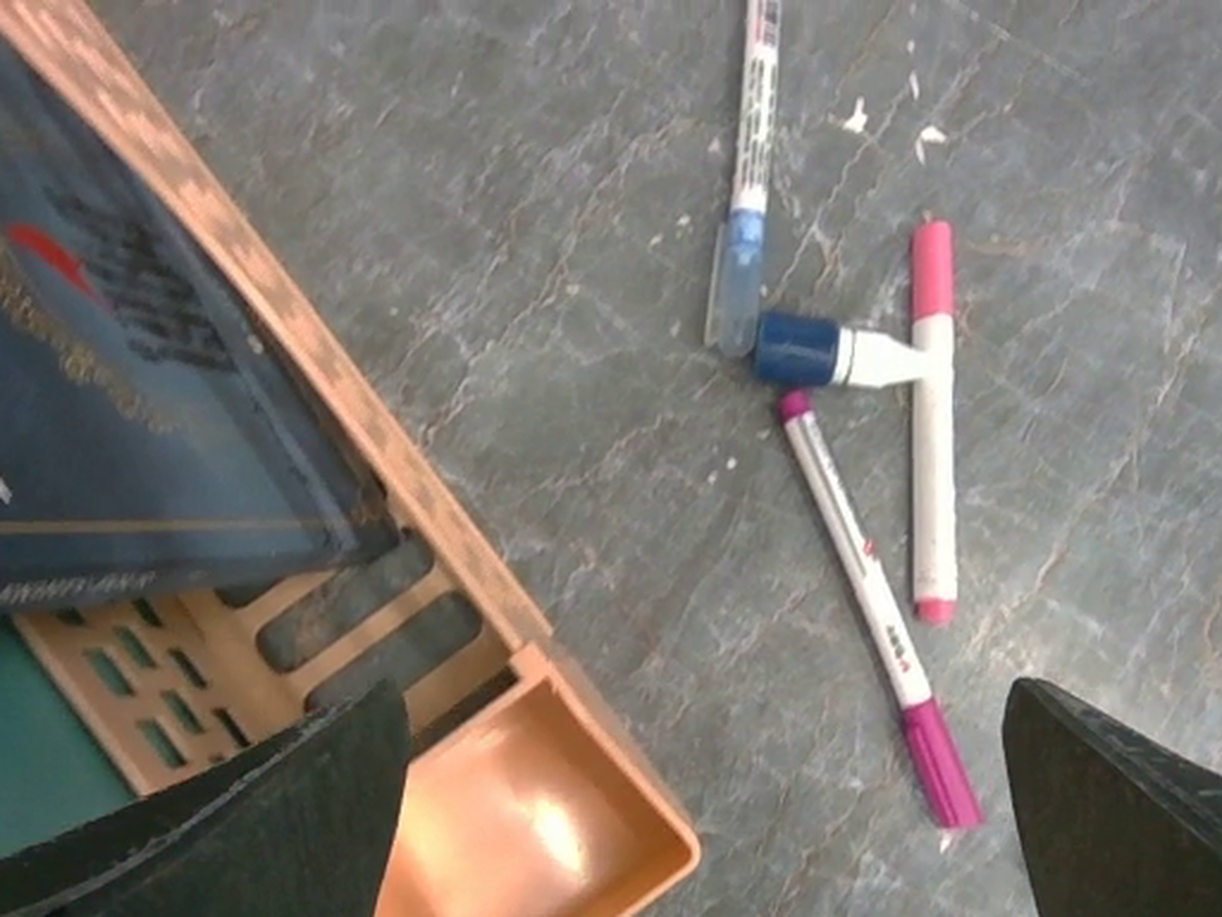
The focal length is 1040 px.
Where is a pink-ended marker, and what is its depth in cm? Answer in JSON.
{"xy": [936, 237], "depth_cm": 31.9}
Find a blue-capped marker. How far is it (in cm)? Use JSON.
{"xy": [810, 352], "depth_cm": 30.4}
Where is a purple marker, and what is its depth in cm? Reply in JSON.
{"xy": [936, 758], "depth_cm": 30.7}
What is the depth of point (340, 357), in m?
0.298
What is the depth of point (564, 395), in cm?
31.6
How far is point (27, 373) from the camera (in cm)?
19.1
